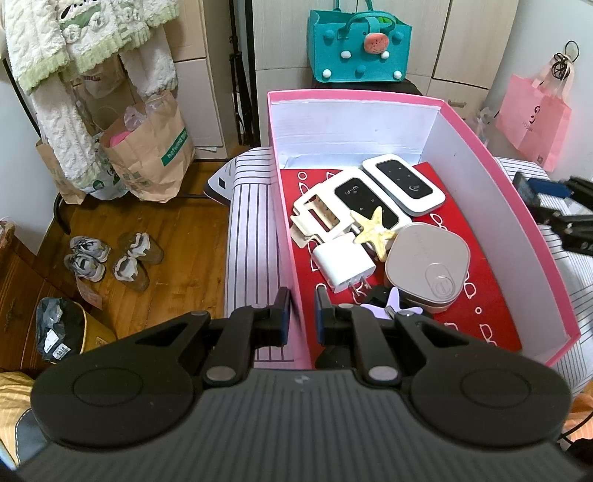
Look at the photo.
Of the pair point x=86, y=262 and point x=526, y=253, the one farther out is point x=86, y=262.
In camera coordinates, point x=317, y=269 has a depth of 9.6 inches.
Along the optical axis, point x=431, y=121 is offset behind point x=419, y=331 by 8.6 inches.
